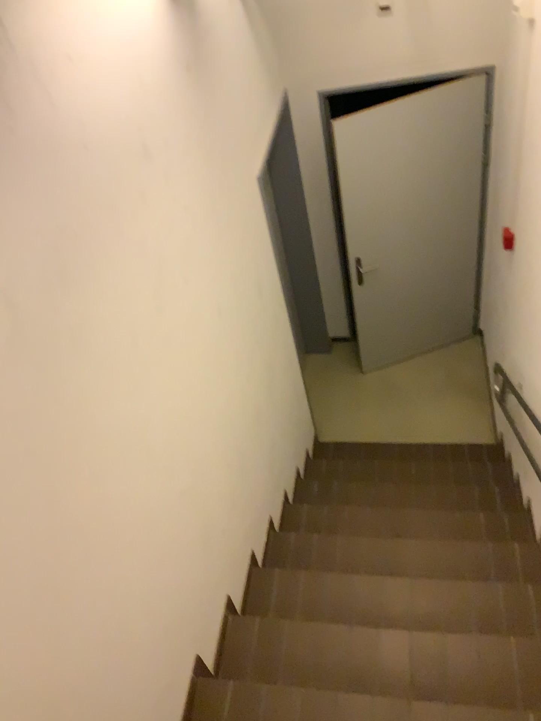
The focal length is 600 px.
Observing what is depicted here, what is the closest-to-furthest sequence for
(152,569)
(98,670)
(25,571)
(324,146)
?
(25,571) < (98,670) < (152,569) < (324,146)

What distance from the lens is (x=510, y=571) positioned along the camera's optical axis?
8.07 feet

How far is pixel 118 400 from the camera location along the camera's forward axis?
1419 millimetres

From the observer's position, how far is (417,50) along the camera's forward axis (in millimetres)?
3316

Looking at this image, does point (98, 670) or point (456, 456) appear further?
point (456, 456)

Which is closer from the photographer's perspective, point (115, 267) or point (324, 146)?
point (115, 267)

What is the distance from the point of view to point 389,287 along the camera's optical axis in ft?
13.5

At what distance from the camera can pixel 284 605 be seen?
2336 millimetres

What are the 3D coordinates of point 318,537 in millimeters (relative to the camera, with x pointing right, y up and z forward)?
(233, -877, 2834)

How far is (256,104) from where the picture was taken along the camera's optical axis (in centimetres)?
279

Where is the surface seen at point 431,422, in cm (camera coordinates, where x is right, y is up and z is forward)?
(114, -49, 422)

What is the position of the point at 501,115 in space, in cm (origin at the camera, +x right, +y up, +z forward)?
(125, 128, 322)

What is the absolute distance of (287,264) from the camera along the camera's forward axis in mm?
4203

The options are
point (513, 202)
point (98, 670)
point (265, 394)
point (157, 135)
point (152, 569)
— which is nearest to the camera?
point (98, 670)

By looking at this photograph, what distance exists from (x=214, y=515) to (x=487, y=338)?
9.53 feet

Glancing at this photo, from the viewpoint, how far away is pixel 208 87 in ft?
6.90

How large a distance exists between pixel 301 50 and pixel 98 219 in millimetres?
2526

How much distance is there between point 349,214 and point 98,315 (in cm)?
261

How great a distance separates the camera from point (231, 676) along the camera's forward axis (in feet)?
6.42

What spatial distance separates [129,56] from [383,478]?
2668 millimetres

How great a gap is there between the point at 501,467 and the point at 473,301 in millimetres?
1400

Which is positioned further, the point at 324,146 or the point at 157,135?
the point at 324,146

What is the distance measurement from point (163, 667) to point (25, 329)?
1.02 meters
